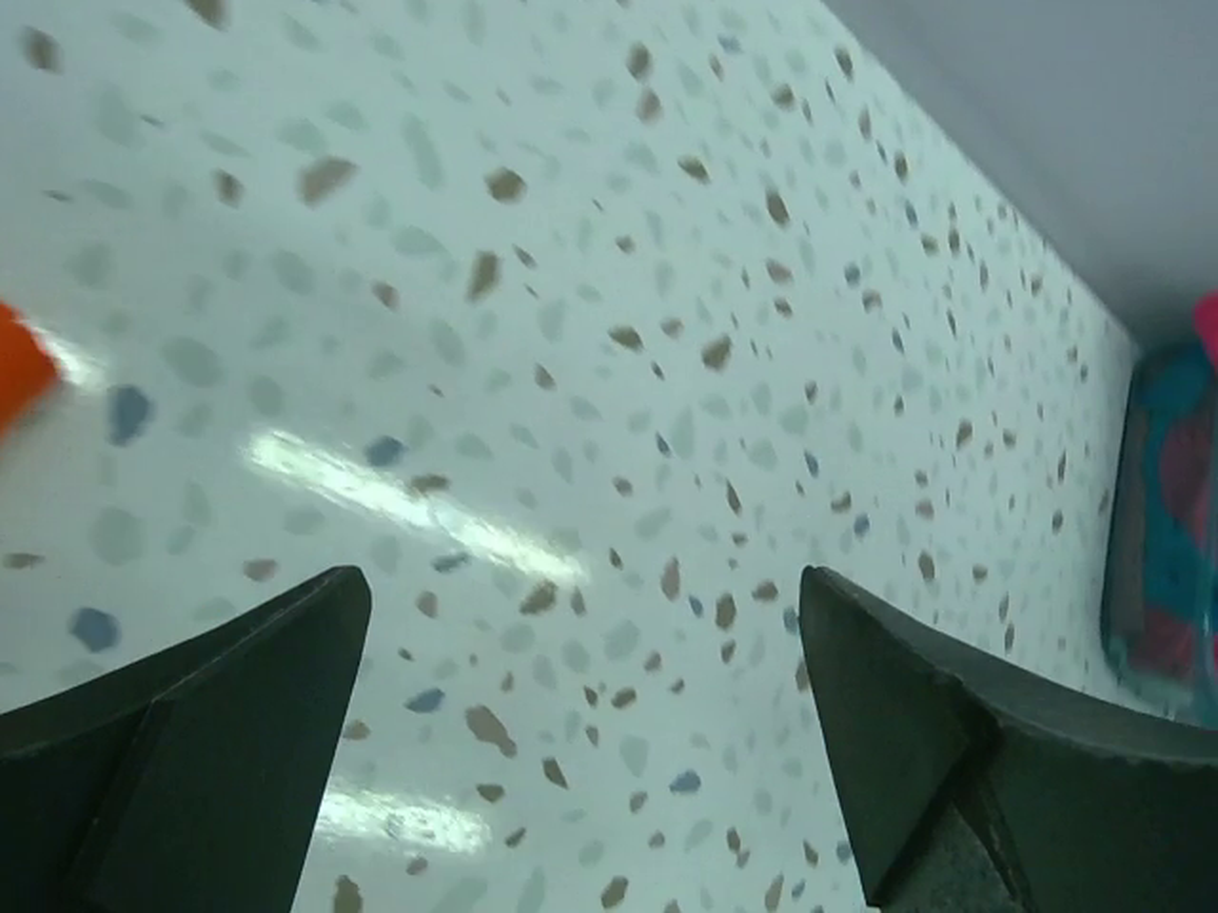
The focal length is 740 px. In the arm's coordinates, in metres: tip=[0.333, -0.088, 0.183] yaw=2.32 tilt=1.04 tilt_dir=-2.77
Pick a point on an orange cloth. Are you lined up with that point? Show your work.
Orange cloth: at (27, 369)
Spot straight below the gripper: (365, 556)
Error right in the picture: about -0.107 m
Error up in the picture: about 0.060 m
Picture right, in the arm's axes = (cos(yaw), sin(yaw)) = (cos(2.32), sin(2.32)) = (-0.681, 0.732)
Picture up, in the arm's axes = (-sin(yaw), cos(yaw)) = (-0.732, -0.681)
Move = error right * picture right + error up * picture up = -0.107 * (-0.681, 0.732) + 0.060 * (-0.732, -0.681) = (0.029, -0.119) m
Goal = tip + move = (0.333, -0.088) + (0.029, -0.119) = (0.362, -0.207) m
Length of the move = sqrt(0.029^2 + (-0.119)^2) = 0.122 m
Lined up (within 0.02 m)? 0.122 >= 0.02, so no
